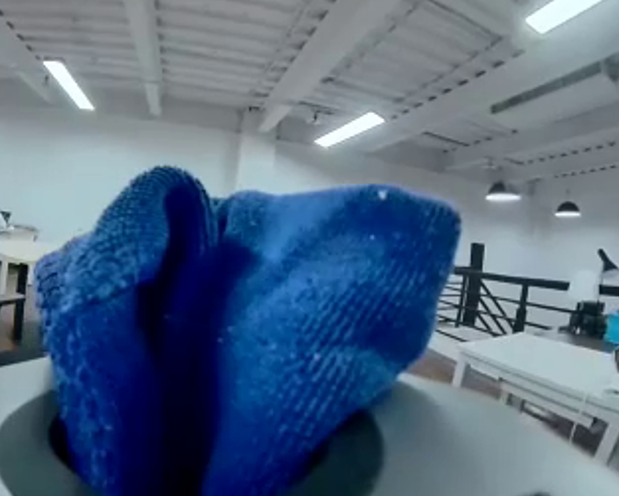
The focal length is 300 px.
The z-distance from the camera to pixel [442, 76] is 109.1 inches.
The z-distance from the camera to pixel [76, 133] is 105.7 inches.
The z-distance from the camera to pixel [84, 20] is 62.9 inches.
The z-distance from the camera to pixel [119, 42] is 79.3 inches.
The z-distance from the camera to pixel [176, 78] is 109.8 inches.
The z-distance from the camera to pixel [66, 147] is 104.5 inches.
